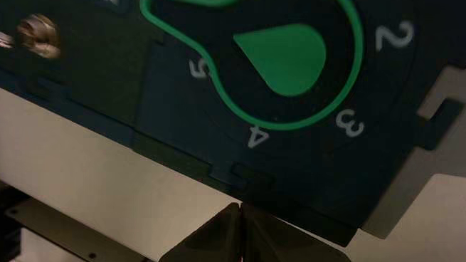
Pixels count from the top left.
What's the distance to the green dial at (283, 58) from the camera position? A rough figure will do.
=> The depth is 3in.
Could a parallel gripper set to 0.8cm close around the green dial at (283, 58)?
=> no
